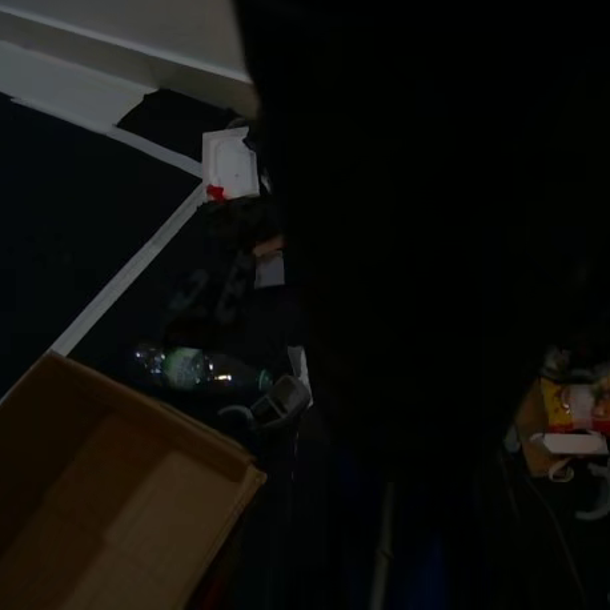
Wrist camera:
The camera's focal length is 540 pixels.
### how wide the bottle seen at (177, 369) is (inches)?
Looks like 2.0 inches.

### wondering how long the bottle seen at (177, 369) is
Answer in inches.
Estimated 7.8 inches.

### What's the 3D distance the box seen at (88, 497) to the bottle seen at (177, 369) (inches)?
I'd say 7.3 inches.

